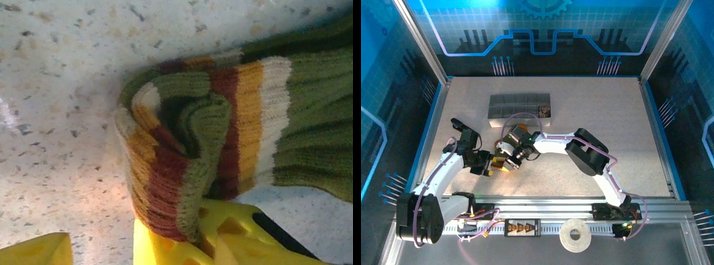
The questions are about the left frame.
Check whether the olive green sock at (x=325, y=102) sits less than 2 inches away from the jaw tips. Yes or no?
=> No
